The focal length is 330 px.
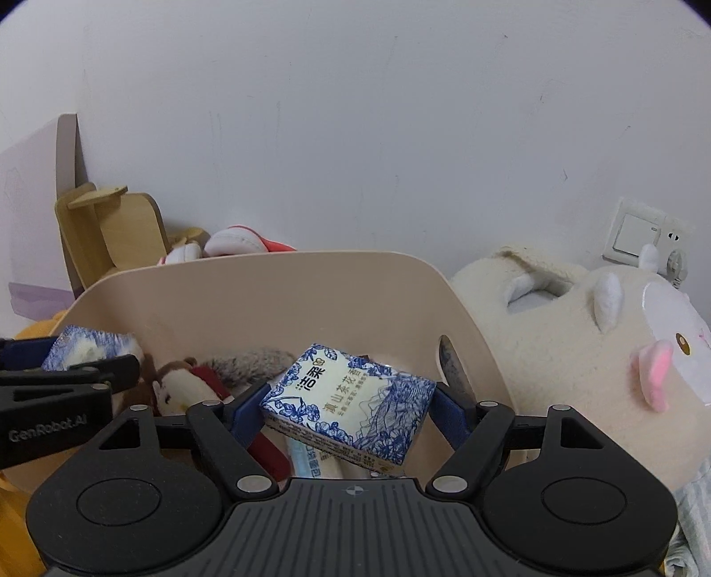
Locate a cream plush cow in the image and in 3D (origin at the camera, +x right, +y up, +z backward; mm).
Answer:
(577, 337), at (140, -16, -175)

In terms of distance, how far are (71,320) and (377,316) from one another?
0.843 feet

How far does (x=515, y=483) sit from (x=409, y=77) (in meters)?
0.35

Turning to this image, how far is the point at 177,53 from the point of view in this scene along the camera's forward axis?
266mm

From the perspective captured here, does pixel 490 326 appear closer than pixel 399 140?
Yes

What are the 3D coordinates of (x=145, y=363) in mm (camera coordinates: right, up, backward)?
(-164, -41, -220)

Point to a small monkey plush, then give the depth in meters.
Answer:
[177, 386], 0.193 meters

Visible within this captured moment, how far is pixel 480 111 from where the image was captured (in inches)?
11.02

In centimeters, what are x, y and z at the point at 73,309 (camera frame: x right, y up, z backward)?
(-22.4, 0.2, -19.4)

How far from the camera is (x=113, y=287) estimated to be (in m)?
0.23

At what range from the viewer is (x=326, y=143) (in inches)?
12.93

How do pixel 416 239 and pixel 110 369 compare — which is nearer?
pixel 110 369

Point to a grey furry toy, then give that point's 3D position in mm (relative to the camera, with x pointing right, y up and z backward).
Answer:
[253, 359], at (-83, -39, -260)

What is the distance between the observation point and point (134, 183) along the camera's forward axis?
383 millimetres

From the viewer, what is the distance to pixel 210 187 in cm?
37.8

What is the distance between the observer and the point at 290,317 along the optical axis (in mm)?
277

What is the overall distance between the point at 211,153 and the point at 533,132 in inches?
14.74

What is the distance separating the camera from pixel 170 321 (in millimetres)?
264

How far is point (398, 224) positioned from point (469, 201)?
87mm
